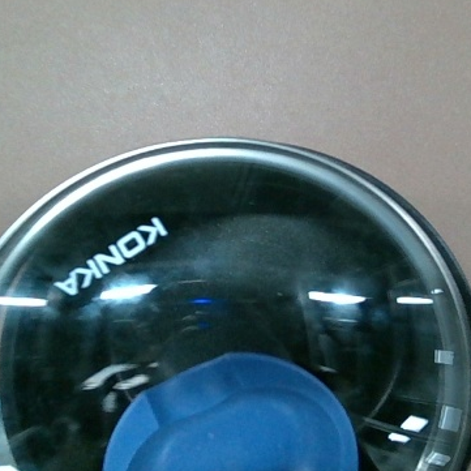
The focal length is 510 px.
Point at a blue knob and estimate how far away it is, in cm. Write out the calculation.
Pixel: (232, 461)
Edges: (105, 461), (359, 461)
Apparent span = 359 − 105 = 254 px
Actual span ≈ 6.1 cm
Distance = focal length × actual span ÷ apparent span = 510 × 6.1 ÷ 254 = 12.2 cm
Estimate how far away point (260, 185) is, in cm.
16.1
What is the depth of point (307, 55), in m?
0.24
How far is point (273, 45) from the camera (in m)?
0.24
